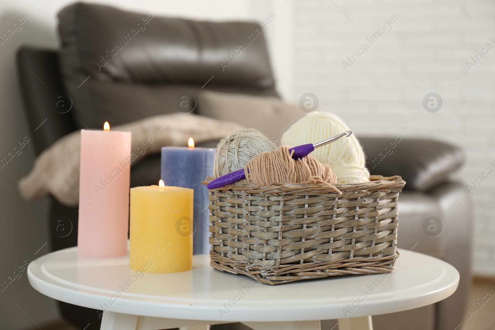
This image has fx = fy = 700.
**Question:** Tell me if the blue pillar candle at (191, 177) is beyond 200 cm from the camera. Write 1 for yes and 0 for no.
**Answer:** 0

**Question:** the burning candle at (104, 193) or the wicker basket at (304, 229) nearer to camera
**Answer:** The wicker basket

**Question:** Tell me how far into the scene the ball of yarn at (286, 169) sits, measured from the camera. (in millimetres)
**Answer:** Approx. 736 mm

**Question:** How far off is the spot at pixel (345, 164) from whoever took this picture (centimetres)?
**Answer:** Approx. 80.9 cm

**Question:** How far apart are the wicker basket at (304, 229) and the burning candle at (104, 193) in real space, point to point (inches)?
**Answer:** Approx. 10.8 in

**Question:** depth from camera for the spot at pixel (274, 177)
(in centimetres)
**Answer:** Approx. 73.6 cm

